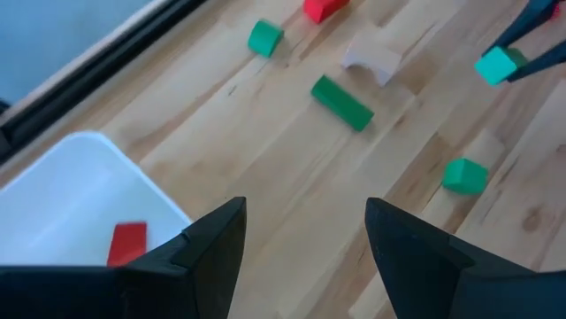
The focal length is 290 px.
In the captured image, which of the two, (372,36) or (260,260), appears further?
(372,36)

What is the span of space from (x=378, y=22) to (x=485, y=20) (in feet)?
0.518

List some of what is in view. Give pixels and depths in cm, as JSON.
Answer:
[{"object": "white plastic bin", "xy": [61, 204], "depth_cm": 27.8}, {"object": "red block", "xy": [130, 243], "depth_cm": 27.8}]

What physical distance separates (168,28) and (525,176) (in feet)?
1.550

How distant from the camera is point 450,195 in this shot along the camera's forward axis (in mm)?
335

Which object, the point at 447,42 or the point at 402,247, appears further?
the point at 447,42

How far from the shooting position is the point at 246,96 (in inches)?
13.24

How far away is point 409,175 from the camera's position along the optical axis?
335mm

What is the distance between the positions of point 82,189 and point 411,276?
1.042 feet

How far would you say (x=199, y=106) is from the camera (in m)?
0.327

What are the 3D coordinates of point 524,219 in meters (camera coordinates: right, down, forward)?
(0.286, 0.068, 0.337)

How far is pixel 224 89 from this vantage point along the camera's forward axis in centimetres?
33.5

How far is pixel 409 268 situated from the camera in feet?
0.254

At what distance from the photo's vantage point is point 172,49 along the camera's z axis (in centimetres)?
34.0

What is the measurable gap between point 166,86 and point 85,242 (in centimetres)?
18.4

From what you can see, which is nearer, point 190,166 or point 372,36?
point 190,166

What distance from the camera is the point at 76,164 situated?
25.5 centimetres

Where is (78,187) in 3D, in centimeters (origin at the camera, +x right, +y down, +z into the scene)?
(-20.5, 2.5, 28.2)
